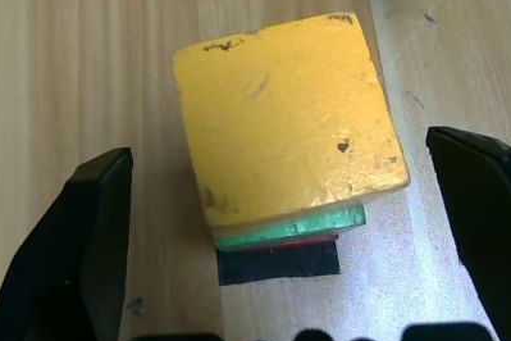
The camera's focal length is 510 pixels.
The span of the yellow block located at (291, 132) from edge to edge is 4.8 cm.
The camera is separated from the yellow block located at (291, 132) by 12.0 cm.
